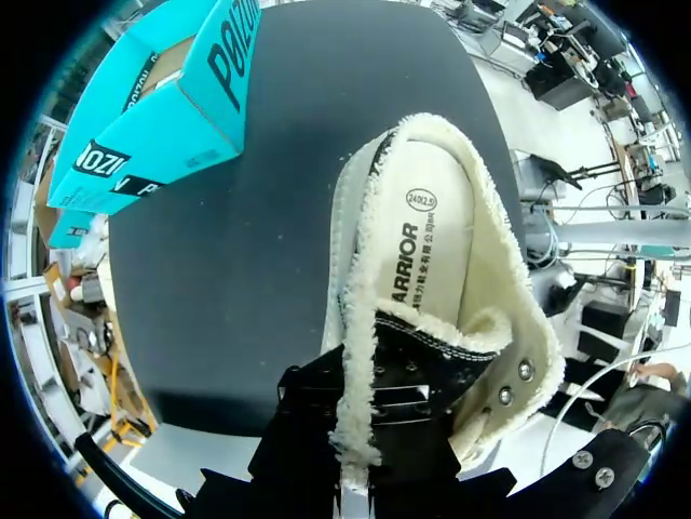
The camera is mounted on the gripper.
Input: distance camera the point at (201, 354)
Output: 24.3 cm
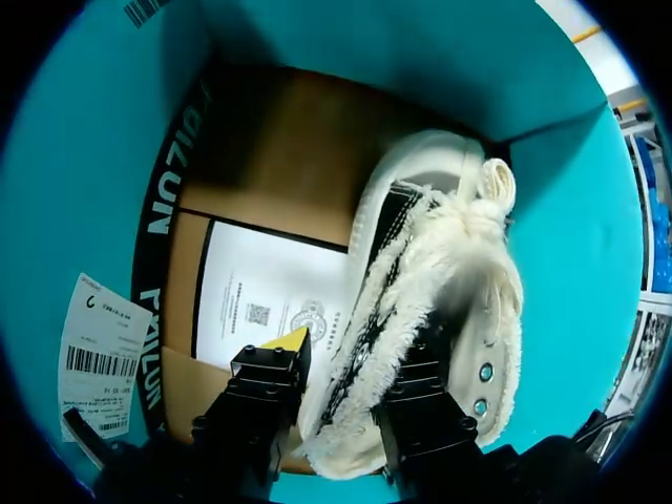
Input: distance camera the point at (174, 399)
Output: 13.0 cm
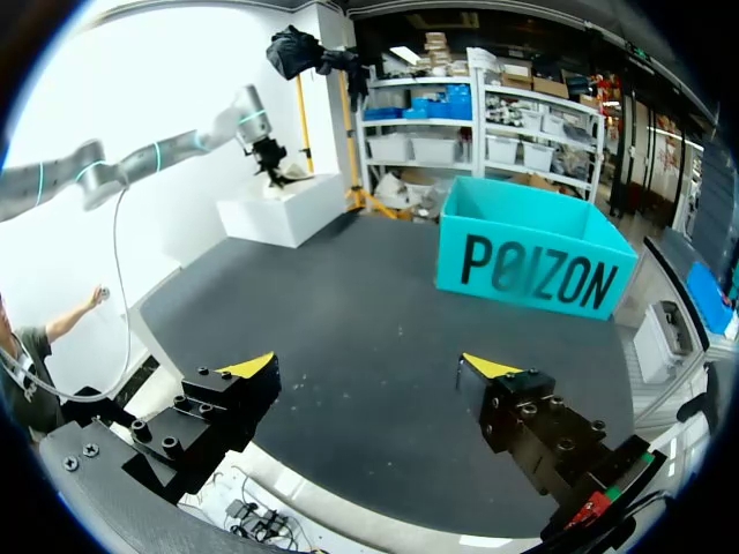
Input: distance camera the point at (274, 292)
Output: 50.7 cm
